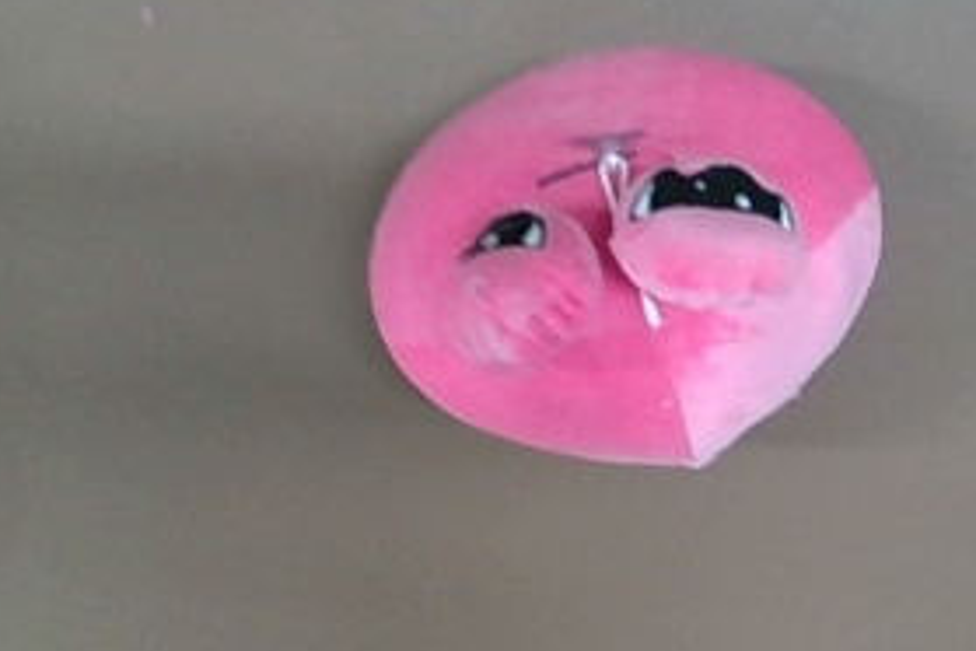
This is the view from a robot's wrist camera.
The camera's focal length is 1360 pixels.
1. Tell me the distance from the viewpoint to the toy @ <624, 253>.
Approximately 0.397 m.
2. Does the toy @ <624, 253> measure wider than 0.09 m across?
Yes.
